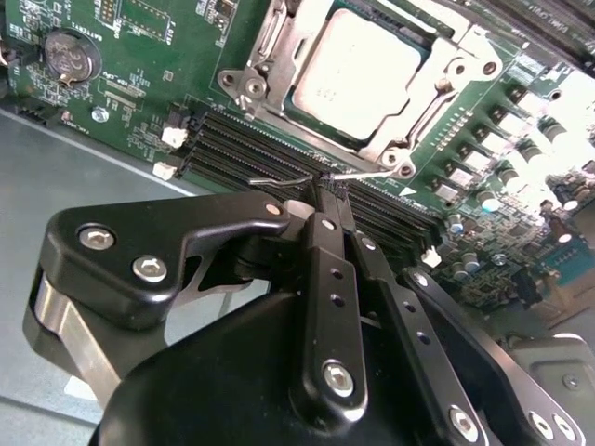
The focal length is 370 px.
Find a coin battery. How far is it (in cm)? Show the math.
Pixel: (69, 57)
Edges: (44, 62), (97, 46)
Size in the image = √((97 − 44)² + (62 − 46)²) = 55 px
Real size ≈ 2.5 cm
Depth = focal length × real size ÷ size in the image = 370 × 2.5 ÷ 55 = 16.8 cm
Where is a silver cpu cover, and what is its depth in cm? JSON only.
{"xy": [271, 43], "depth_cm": 14.5}
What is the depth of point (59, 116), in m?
0.183
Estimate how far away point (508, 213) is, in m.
0.192
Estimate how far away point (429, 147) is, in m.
0.173
